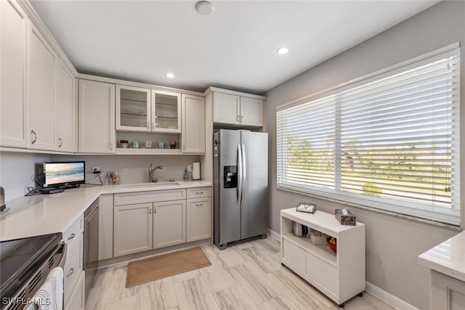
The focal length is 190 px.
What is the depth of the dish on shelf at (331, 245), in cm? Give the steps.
Edge pixels: (333, 237), (334, 253)
Physical span ≈ 16.7 cm
Span in pixels = sqrt((334 - 333)^2 + (253 - 237)^2) = 16 px
Distance from the camera = focal length * physical span / span in pixels = 190 * 16.7 / 16 = 198.3 cm
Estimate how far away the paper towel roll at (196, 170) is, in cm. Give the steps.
Edge pixels: (196, 162), (196, 180)
Physical span ≈ 32.1 cm
Span in pixels = 180 - 162 = 18 px
Distance from the camera = focal length * physical span / span in pixels = 190 * 32.1 / 18 = 338.8 cm
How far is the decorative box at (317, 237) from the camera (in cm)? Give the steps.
Edge pixels: (309, 237), (326, 238)
Physical span ≈ 18.9 cm
Span in pixels = sqrt((326 - 309)^2 + (238 - 237)^2) = 17 px
Distance from the camera = focal length * physical span / span in pixels = 190 * 18.9 / 17 = 211.2 cm
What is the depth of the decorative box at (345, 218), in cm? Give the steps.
Edge pixels: (335, 217), (356, 217)
Physical span ≈ 20.6 cm
Span in pixels = 356 - 335 = 21 px
Distance from the camera = focal length * physical span / span in pixels = 190 * 20.6 / 21 = 186.4 cm
